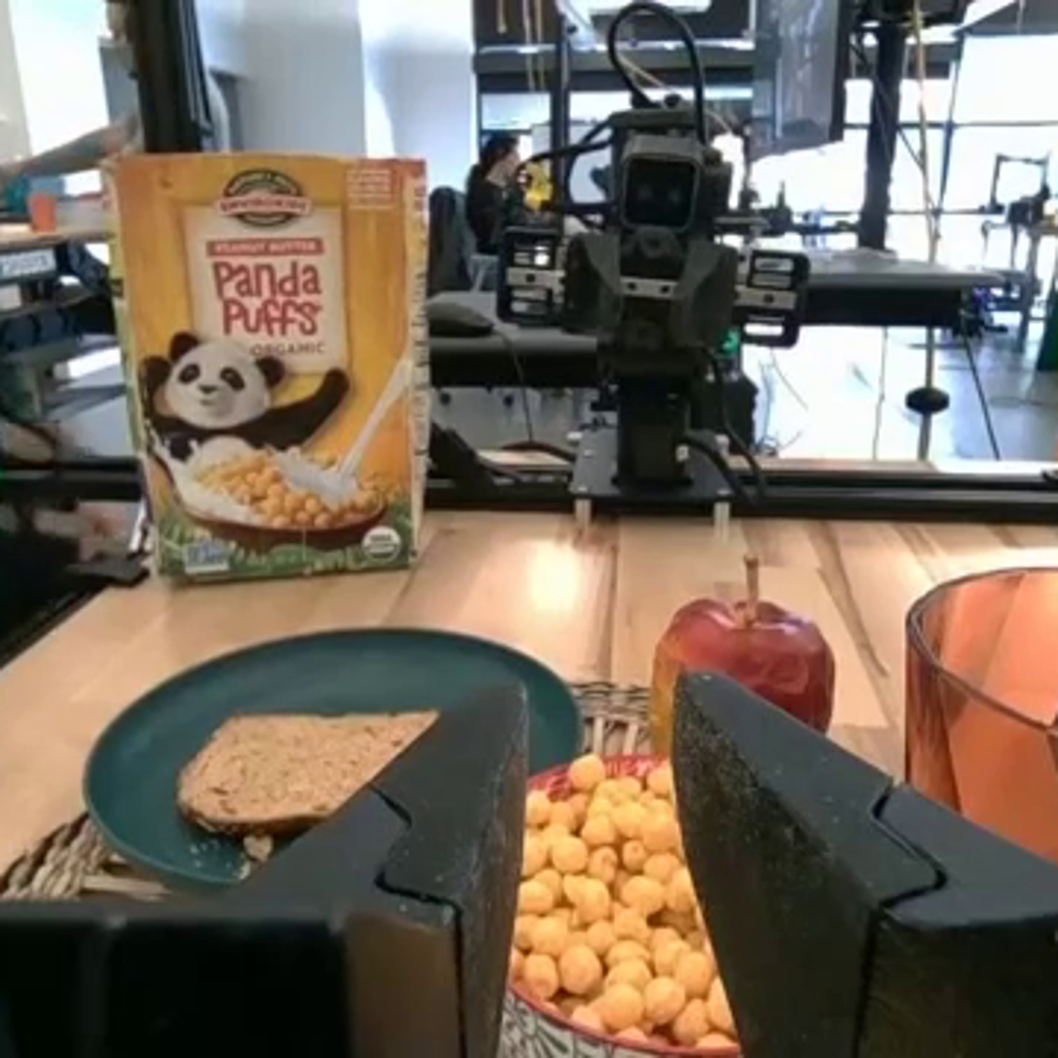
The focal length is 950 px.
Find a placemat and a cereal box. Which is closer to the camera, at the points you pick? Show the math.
Placemat: at (72, 868), depth ≈ 35.7 cm
Cereal box: at (268, 239), depth ≈ 56.5 cm
Comparison: 35.7 < 56.5
Closer: placemat
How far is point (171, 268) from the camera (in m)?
0.560
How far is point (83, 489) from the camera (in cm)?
81.3
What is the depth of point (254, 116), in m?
5.028
